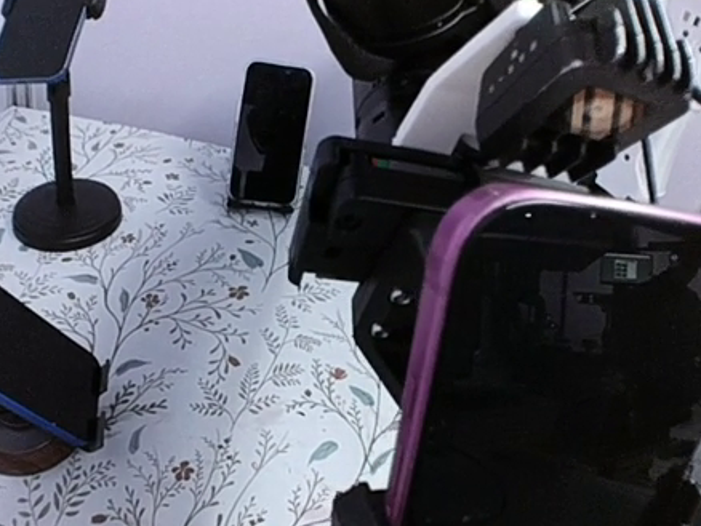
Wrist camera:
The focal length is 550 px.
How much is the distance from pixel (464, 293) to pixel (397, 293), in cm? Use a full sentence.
From pixel (464, 293) to pixel (397, 293) it is 8.5 centimeters.
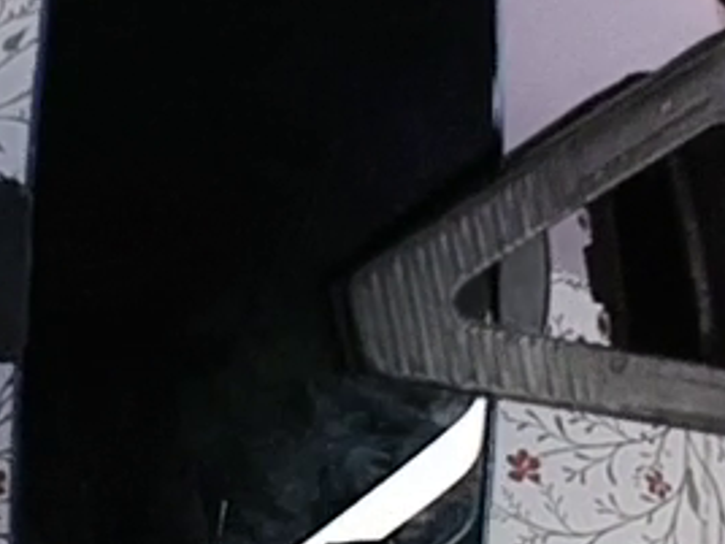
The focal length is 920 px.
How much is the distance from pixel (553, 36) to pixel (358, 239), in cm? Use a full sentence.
From pixel (553, 36) to pixel (358, 239) it is 40.5 centimeters.
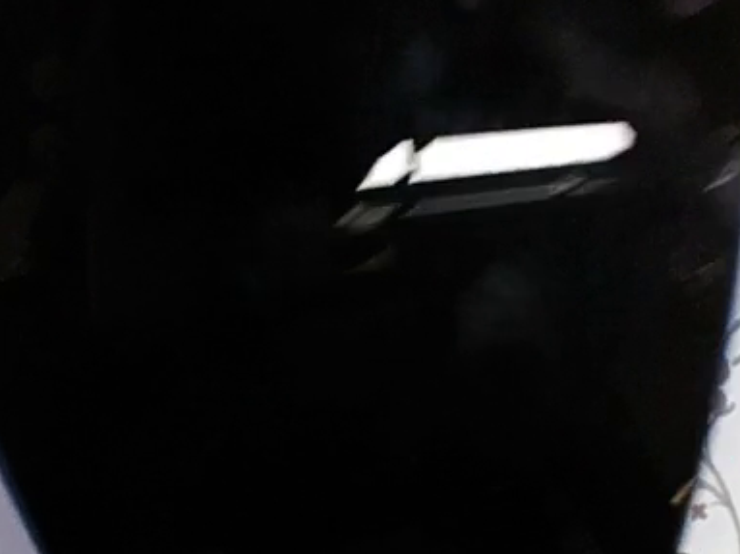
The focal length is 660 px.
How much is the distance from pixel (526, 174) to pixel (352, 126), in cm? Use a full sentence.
From pixel (526, 174) to pixel (352, 126) it is 3.0 centimeters.
